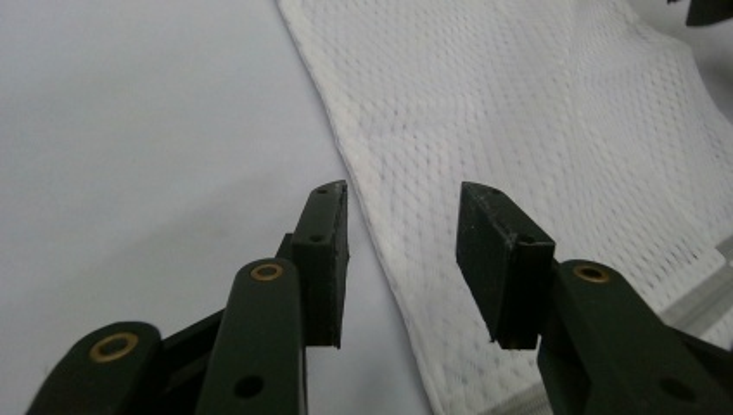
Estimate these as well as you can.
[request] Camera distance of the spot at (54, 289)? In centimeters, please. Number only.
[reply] 10.7
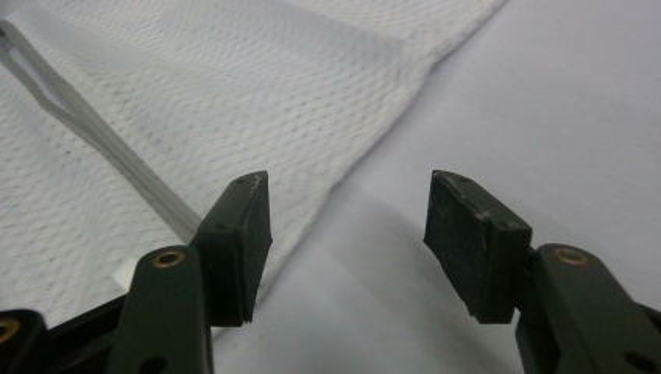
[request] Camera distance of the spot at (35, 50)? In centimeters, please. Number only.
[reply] 23.6
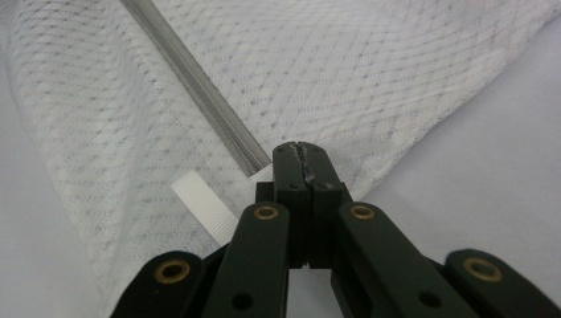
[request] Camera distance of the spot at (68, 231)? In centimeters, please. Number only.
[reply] 12.5
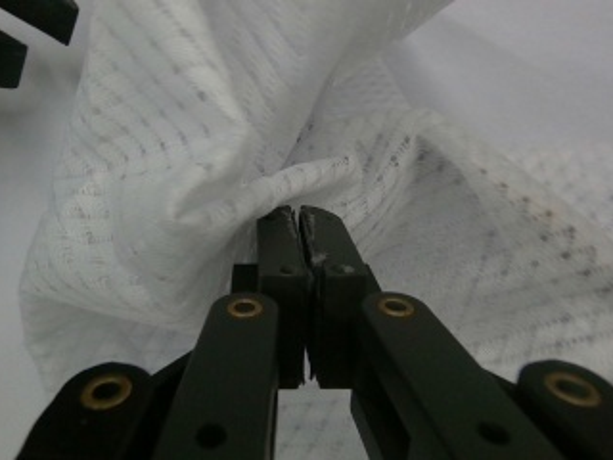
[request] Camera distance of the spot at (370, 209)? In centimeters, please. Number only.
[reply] 17.0
